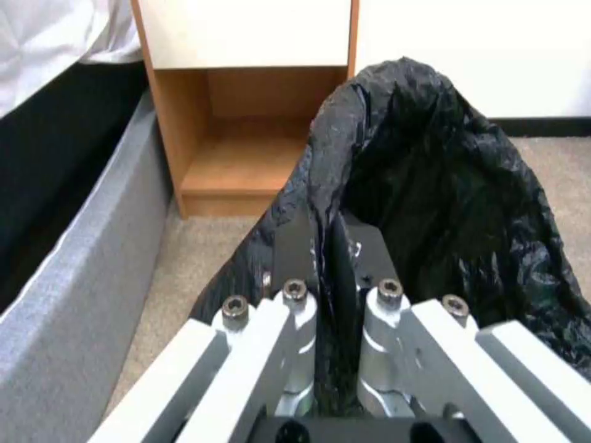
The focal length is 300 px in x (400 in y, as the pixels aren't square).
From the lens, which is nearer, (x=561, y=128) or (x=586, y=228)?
(x=586, y=228)

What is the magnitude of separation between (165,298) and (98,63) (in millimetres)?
344

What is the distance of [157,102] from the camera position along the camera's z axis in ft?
1.96

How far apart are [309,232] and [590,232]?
885mm

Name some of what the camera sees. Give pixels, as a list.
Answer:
- bag [444,197]

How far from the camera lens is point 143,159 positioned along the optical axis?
0.60m

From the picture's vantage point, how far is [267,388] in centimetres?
7.2

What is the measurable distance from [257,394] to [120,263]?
1.689 ft

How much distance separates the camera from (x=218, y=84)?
0.90 m

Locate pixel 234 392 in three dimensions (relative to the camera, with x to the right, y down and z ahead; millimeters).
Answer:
(-13, 27, 63)

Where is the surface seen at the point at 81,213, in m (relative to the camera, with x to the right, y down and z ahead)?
(-0.324, -0.010, 0.456)

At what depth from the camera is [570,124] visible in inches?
36.44

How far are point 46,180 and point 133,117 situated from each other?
0.885ft

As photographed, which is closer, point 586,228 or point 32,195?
point 32,195

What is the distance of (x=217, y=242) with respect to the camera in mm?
687

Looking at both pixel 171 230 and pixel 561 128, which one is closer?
pixel 171 230

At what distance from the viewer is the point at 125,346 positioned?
509mm

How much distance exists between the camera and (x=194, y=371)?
72mm
